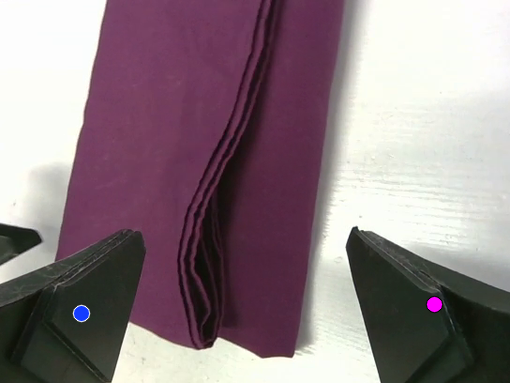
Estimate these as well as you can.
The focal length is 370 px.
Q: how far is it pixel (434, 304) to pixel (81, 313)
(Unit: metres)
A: 0.087 meters.
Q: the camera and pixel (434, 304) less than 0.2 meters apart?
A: Yes.
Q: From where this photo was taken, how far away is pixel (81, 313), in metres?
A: 0.096 meters.
